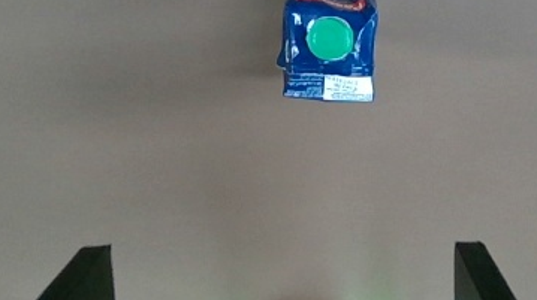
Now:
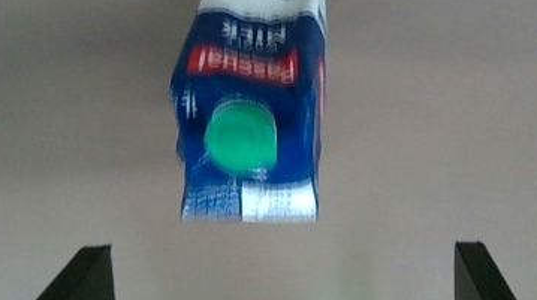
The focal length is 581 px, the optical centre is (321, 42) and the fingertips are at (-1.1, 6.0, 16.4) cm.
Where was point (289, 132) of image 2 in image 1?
[361, 36]
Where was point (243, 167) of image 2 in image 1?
[330, 56]
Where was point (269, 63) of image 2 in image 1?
[345, 3]
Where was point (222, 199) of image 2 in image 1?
[311, 85]
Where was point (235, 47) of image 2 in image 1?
out of view
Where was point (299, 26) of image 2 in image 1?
out of view
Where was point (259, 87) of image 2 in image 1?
[340, 11]
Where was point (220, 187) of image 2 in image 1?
[312, 74]
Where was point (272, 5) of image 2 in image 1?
out of view
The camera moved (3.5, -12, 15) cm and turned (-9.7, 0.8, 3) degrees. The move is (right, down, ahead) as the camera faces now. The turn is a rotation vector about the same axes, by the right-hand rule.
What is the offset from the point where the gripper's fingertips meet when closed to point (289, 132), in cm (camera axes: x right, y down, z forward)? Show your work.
Same point in image 1: (361, 36)
Lens distortion: small
Without the rotation = (361, 36) rotated by (9.7, -0.8, -3) degrees = (350, -65)
Parallax in y = -65 - 132 = -197 px
Pixels from centre = -65 - 42 = -107 px
Depth = (focal length * move down - pixels from centre * move ahead) / parallax = (581 * (-12) - (-107) * 15) / (-197) = (-6972 - (-1605)) / (-197) = -5367 / (-197) = 27.2 cm
Right of the camera = (x - centre x) * depth / focal length = (289 - 321) * 27.2 / 581 = -1.5 cm
Down from the camera = (y - centre y) * depth / focal length = (132 - 42) * 27.2 / 581 = 4.2 cm
Offset = (right, down, depth) - fingertips = (-1.5, 4.2, 27.2) - (-1.1, 6.0, 16.4) = (-0.4, -1.8, 10.8) cm
Between the fingers? no
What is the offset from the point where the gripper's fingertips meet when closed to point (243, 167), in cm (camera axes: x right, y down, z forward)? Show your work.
Same point in image 1: (330, 56)
Lens distortion: small
Without the rotation = (330, 56) rotated by (9.7, -0.8, -3) degrees = (320, -43)
Parallax in y = -43 - 167 = -210 px
Pixels from centre = -43 - 42 = -85 px
Depth = (focal length * move down - pixels from centre * move ahead) / parallax = (581 * (-12) - (-85) * 15) / (-210) = (-6972 - (-1275)) / (-210) = -5697 / (-210) = 27.1 cm
Right of the camera = (x - centre x) * depth / focal length = (243 - 321) * 27.1 / 581 = -3.6 cm
Down from the camera = (y - centre y) * depth / focal length = (167 - 42) * 27.1 / 581 = 5.8 cm
Offset = (right, down, depth) - fingertips = (-3.6, 5.8, 27.1) - (-1.1, 6.0, 16.4) = (-2.5, -0.2, 10.7) cm
Between the fingers? no
